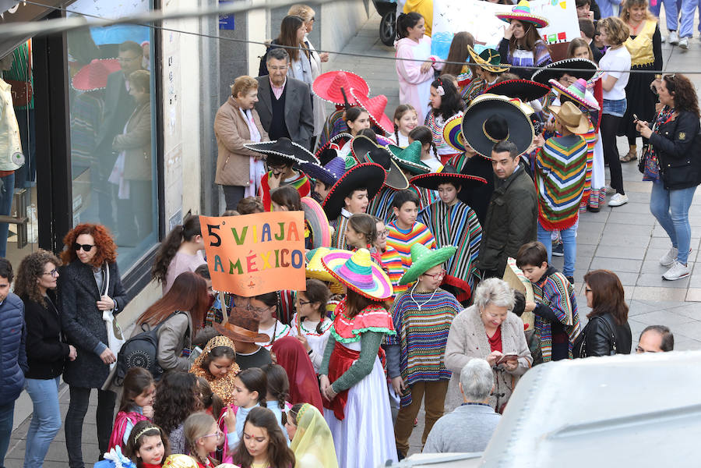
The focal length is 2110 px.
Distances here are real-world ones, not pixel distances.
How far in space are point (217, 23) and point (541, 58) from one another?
162 inches

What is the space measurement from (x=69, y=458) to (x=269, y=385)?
3034 mm

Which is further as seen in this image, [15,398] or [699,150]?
[699,150]

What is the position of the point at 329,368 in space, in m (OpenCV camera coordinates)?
(-0.13, 0.86, 13.54)

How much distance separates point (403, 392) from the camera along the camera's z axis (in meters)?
14.3

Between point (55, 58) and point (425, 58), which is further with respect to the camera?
point (425, 58)

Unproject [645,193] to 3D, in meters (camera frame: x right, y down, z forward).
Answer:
(3.89, -0.54, 27.80)

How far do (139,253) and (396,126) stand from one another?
114 inches

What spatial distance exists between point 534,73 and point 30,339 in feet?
34.1

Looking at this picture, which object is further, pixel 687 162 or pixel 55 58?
pixel 687 162

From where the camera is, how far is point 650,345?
12.6 meters

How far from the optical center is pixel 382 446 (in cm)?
1328

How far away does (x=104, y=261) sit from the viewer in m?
14.5

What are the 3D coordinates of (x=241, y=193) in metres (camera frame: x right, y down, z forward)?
(-1.15, -0.43, 22.14)

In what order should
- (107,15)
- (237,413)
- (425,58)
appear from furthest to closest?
(425,58) → (107,15) → (237,413)

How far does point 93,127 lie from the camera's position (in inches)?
763

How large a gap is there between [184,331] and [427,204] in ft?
17.3

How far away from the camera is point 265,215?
14.2 meters

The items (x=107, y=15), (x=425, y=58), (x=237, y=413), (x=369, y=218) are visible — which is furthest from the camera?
(x=425, y=58)

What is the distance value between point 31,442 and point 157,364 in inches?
49.4

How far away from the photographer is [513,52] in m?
24.6

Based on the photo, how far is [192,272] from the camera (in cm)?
1442

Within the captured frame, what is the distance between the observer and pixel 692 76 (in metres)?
37.7
